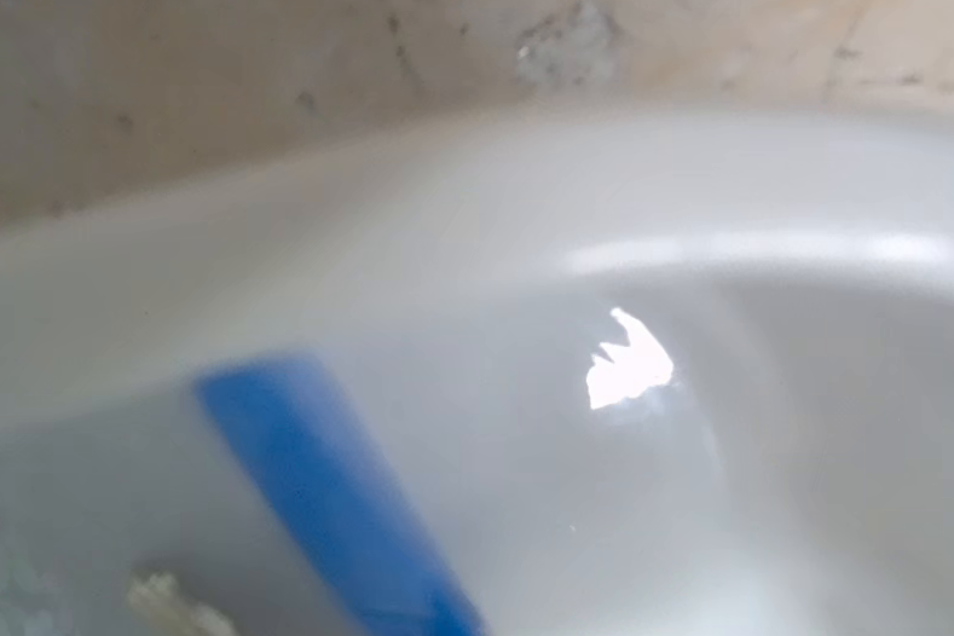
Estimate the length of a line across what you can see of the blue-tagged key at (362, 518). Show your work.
Actual size ≈ 1.4 cm
Edge pixels: (305, 556), (403, 492)
Apparent size = √((403 - 305)² + (556 - 492)²) = 117 px
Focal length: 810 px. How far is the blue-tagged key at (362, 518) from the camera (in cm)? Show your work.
Distance = focal length · actual size / apparent size = 810 · 1.4 / 117 = 9.7 cm
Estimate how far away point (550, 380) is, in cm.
9.4
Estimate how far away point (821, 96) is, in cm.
8.9
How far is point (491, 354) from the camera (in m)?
0.09
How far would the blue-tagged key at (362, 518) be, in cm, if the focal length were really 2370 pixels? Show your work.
Distance = focal length · actual size / apparent size = 2370 · 1.4 / 117 = 28.4 cm
